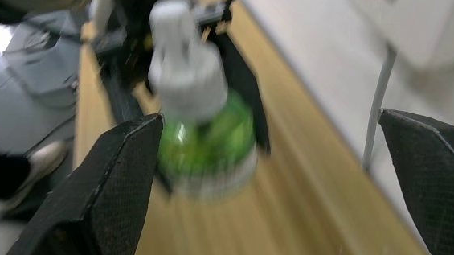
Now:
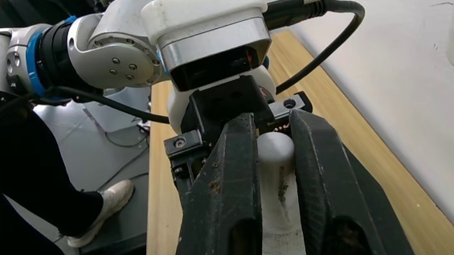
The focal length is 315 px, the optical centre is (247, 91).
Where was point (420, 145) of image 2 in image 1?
[333, 89]
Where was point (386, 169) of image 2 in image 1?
[302, 109]
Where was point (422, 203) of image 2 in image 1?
[328, 136]
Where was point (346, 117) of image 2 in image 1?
[272, 66]
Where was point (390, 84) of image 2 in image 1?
[311, 35]
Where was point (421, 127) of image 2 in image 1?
[333, 72]
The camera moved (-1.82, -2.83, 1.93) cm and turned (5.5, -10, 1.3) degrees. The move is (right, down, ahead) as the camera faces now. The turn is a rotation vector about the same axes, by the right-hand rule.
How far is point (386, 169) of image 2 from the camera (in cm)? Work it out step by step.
In image 1: (302, 109)
Lens distortion: small
Without the rotation = (302, 109) rotated by (-5.5, 10, -1.3) degrees = (363, 139)
Disparity in y = 139 - 169 = -30 px
Pixels from centre = 139 - 91 = 48 px
Depth = (focal length × move down - pixels from centre × move ahead) / disparity = (315 × (-2.83) - 48 × 1.93) / (-30) = (-891.45 - 92.64) / (-30) = -984.09 / (-30) = 32.8 cm
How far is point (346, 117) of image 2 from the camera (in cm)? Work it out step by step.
In image 1: (272, 66)
Lens distortion: small
Without the rotation = (272, 66) rotated by (-5.5, 10, -1.3) degrees = (328, 95)
Disparity in y = 95 - 117 = -22 px
Pixels from centre = 95 - 91 = 4 px
Depth = (focal length × move down - pixels from centre × move ahead) / disparity = (315 × (-2.83) - 4 × 1.93) / (-22) = (-891.45 - 7.72) / (-22) = -899.17 / (-22) = 40.9 cm
